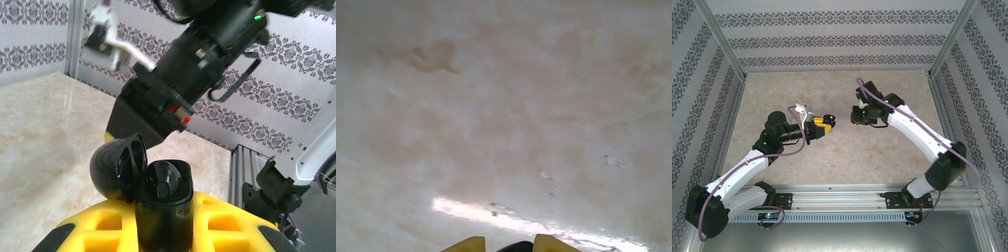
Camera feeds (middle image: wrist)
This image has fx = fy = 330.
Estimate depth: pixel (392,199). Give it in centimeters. Approx. 29.9 cm.
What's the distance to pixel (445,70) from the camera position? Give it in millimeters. Approx. 266 mm.
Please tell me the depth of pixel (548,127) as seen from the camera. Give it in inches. Approx. 9.8 in.
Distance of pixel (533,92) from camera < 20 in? Yes.
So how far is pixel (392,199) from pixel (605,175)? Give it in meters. Approx. 0.191 m.
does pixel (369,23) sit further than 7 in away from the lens Yes.
